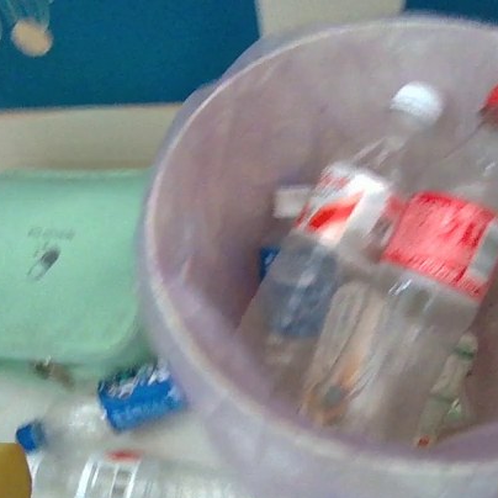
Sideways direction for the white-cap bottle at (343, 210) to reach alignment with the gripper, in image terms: left.
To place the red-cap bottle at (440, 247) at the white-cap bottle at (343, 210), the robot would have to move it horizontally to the left in the image.
